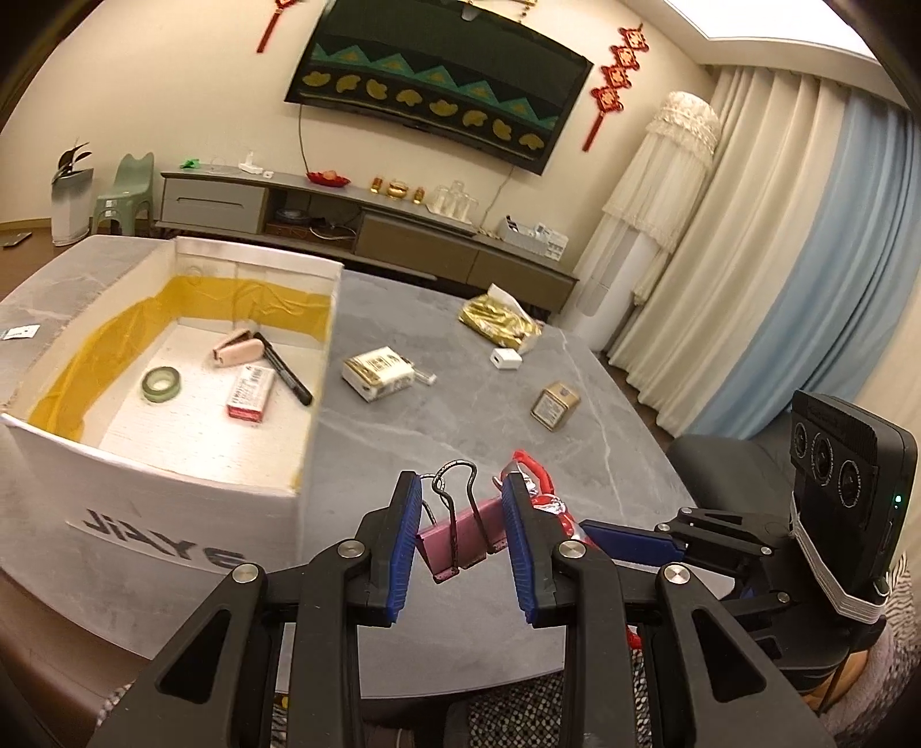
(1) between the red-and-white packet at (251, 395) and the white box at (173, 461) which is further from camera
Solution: the red-and-white packet
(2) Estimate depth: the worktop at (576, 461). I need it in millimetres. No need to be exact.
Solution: around 452 millimetres
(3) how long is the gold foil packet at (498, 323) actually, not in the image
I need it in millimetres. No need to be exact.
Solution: around 139 millimetres
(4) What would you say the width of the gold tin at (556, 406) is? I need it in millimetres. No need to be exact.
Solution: around 50 millimetres
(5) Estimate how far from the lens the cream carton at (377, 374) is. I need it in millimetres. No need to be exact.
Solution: around 396 millimetres
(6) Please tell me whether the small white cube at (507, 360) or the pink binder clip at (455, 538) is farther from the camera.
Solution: the small white cube
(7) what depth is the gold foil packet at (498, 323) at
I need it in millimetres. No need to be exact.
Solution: around 633 millimetres
